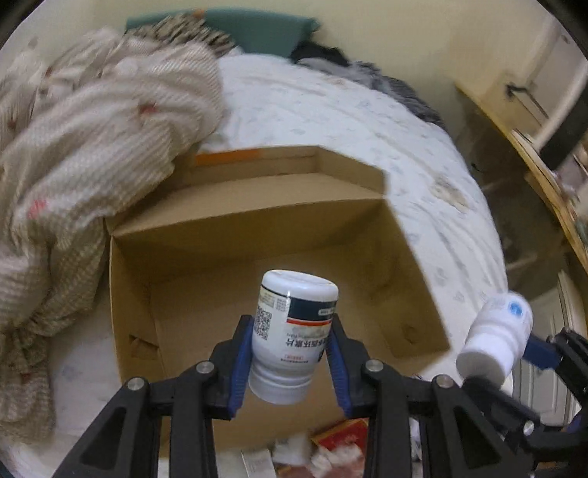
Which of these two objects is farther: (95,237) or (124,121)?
(124,121)

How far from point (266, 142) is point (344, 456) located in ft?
1.523

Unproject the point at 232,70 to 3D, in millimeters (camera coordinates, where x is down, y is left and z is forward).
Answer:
(-545, 191, 612)

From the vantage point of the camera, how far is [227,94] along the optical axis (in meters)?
0.507

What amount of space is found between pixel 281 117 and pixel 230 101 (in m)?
0.133

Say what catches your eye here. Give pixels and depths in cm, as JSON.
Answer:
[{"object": "white pill bottle", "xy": [292, 335], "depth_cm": 8.5}, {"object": "bed", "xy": [327, 113], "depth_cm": 54.1}, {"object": "open cardboard box", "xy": [249, 238], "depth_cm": 24.0}]

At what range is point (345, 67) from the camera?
2.350ft

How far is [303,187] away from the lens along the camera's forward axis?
0.275m

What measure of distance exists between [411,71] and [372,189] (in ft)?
2.943

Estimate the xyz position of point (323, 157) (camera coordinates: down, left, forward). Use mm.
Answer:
(-132, -48, 373)

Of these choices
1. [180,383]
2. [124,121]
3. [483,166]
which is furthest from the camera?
[483,166]

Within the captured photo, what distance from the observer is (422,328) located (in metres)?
0.217

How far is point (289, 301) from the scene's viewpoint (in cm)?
8.6

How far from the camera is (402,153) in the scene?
1.678 ft

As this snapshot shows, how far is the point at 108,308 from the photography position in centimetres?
21.5

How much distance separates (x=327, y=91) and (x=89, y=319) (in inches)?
30.61

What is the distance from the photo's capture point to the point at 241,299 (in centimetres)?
26.0

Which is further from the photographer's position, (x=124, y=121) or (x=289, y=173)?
(x=289, y=173)
